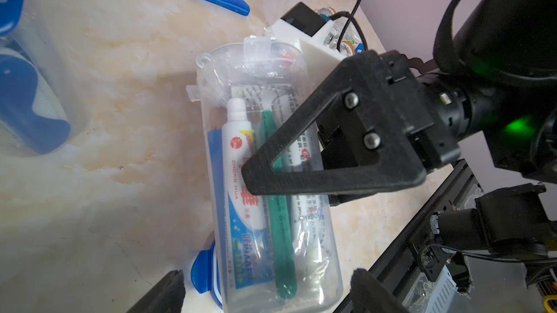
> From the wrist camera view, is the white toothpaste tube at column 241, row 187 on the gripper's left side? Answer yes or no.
yes
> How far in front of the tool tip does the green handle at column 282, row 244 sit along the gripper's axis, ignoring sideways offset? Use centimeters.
1.2 cm
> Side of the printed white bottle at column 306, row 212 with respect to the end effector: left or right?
right
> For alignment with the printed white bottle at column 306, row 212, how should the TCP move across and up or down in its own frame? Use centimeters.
2.1 cm right, 2.1 cm up
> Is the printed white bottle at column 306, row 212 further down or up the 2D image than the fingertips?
up
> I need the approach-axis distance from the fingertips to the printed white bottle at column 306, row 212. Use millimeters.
21 mm
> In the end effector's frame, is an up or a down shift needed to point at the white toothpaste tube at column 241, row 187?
up
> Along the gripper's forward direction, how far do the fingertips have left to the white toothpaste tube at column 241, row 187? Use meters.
0.026 m
